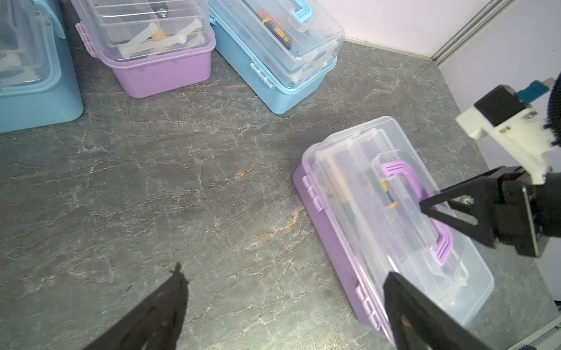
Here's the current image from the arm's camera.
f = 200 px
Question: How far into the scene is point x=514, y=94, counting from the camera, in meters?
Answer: Approximately 0.188 m

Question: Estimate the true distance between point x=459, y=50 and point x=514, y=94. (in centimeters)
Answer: Approximately 64.9 cm

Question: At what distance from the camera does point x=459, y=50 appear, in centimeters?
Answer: Approximately 63.8 cm

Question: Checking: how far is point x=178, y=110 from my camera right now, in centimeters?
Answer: Approximately 33.8 cm

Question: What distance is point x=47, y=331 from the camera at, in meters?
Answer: Approximately 0.213 m

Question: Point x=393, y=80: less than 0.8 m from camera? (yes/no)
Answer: Yes

